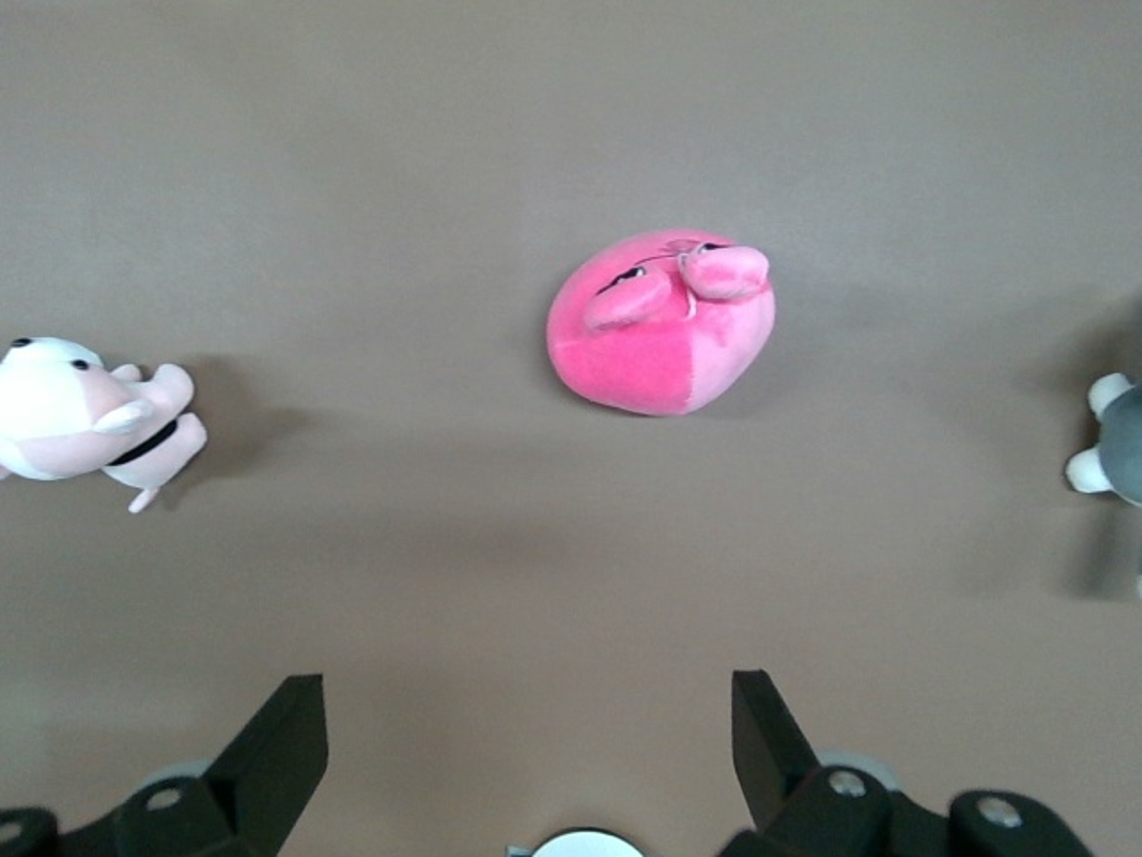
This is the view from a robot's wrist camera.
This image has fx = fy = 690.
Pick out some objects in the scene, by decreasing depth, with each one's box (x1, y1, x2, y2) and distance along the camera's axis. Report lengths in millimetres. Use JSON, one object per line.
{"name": "pink plush toy", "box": [0, 337, 207, 512], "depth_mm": 543}
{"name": "pink plush toy", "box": [546, 230, 774, 416], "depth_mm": 510}

